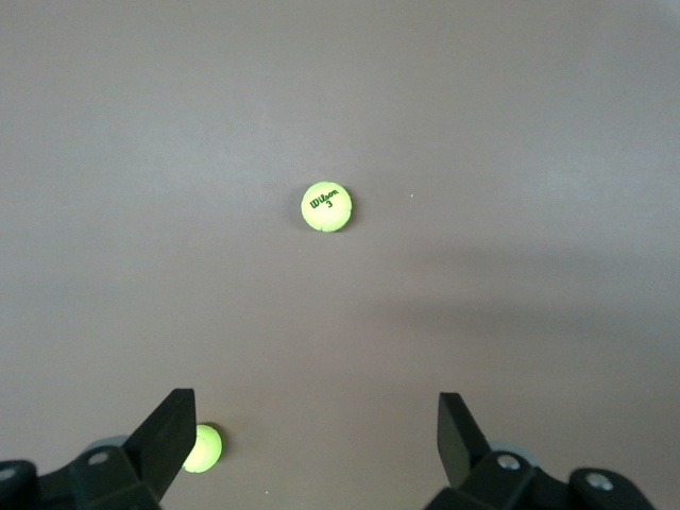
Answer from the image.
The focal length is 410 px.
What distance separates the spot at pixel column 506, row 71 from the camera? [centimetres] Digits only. 56.9
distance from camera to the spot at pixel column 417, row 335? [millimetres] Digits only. 623
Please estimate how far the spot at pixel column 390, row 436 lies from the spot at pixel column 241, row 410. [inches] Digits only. 9.4
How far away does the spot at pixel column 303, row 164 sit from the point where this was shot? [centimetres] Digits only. 59.7
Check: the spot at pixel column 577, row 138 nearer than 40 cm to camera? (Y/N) N
